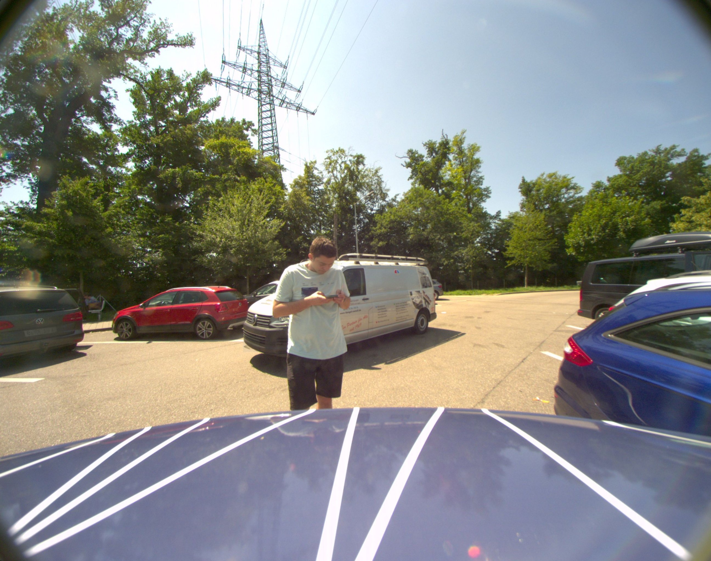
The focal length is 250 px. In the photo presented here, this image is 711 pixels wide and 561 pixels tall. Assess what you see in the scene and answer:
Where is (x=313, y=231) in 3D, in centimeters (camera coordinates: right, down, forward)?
(-476, -562, 2737)

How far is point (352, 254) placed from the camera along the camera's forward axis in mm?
28745

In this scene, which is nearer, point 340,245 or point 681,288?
point 681,288

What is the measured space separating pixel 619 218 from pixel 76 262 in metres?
40.0

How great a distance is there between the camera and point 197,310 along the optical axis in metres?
6.87

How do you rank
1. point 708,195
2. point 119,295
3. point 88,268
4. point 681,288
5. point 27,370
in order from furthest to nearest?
point 119,295
point 708,195
point 88,268
point 27,370
point 681,288

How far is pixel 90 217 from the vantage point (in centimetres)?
1249

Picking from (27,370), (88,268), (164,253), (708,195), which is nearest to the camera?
(27,370)

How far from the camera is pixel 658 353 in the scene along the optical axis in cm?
139

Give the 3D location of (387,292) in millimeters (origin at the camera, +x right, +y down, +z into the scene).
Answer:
(717, 212, 5793)

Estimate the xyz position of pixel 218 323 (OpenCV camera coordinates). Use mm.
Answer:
(-3781, 1096, 6808)

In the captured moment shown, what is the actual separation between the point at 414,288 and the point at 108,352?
8.08 m

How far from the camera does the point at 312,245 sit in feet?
79.4

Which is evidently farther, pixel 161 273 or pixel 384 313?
pixel 161 273

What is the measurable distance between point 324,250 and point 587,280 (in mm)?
20606

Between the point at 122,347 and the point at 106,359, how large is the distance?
1375mm

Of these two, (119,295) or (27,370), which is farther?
(119,295)

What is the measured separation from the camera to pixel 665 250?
18.4 feet

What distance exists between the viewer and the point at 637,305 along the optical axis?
11.8ft

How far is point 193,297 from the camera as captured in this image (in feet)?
23.0

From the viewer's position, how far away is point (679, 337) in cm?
133

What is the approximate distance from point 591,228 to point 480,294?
15119mm

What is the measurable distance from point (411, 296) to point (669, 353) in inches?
200
